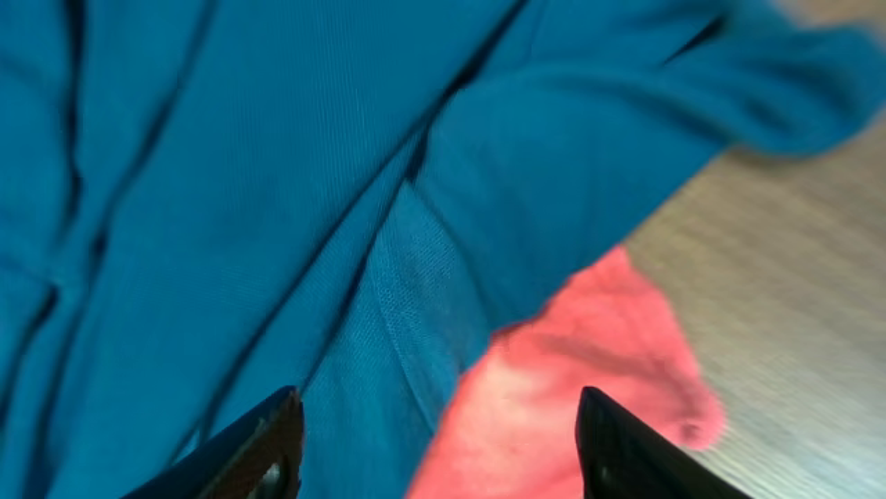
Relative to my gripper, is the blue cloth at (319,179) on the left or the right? left
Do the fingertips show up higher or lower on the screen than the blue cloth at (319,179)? lower
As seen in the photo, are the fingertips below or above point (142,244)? below
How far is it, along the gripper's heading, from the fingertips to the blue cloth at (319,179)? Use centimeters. 6 centimeters
